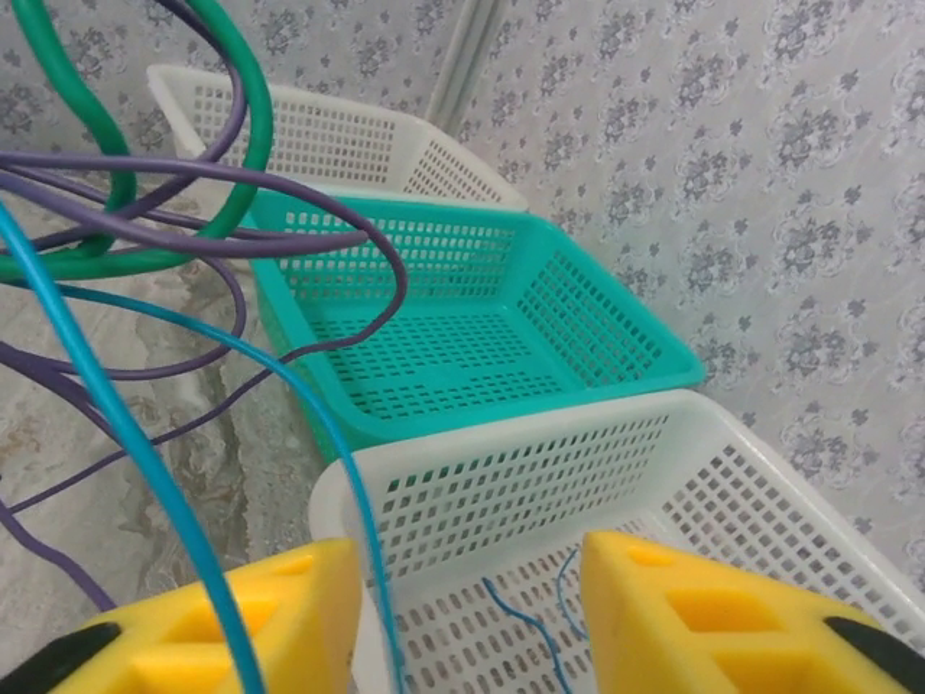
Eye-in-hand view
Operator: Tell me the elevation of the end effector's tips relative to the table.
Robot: About 23.6 centimeters
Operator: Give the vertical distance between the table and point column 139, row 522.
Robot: About 0.0 centimeters
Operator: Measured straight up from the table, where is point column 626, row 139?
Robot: About 21.3 centimeters
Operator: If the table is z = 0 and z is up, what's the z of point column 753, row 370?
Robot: About 11.6 centimeters
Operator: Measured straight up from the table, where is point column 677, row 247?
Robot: About 15.8 centimeters
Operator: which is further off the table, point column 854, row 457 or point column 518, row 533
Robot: Point column 854, row 457
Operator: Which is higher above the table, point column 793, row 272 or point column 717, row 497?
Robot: Point column 793, row 272
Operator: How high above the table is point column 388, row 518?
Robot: About 7.0 centimeters
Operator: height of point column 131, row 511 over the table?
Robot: About 0.0 centimeters
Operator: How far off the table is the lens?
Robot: About 31.4 centimeters
